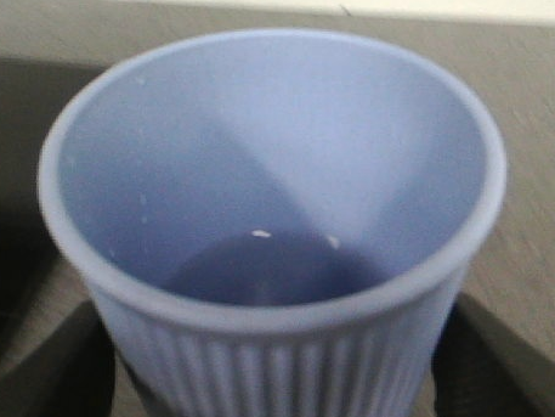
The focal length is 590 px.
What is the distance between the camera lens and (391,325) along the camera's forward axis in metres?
0.086

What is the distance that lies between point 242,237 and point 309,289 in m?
0.026

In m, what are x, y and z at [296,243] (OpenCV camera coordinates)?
(0.006, 0.010, 0.173)

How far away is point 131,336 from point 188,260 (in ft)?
0.250

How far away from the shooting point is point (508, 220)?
27.8cm

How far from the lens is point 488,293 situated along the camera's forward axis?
246 mm

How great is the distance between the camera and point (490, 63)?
0.379 meters

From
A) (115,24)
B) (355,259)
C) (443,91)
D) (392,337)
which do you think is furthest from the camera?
(115,24)

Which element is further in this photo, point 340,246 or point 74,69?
point 74,69

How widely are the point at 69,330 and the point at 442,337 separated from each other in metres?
0.071

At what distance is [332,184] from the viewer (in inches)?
6.52

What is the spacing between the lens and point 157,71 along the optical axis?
5.65 inches

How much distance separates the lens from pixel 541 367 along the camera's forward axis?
9.5 centimetres

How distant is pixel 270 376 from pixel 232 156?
0.088m

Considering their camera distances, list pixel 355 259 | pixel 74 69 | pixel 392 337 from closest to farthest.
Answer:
pixel 392 337 < pixel 355 259 < pixel 74 69

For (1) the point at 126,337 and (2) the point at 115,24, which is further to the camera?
(2) the point at 115,24

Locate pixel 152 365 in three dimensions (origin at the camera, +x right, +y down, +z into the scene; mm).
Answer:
(-18, 23, 89)

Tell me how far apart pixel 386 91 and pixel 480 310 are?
0.057m

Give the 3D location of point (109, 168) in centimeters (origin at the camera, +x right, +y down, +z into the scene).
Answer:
(-3.8, -0.9, 13.5)

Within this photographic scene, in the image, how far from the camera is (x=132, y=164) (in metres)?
0.143

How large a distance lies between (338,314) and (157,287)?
83mm

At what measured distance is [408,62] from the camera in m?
0.136

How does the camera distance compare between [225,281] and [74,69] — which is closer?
[225,281]
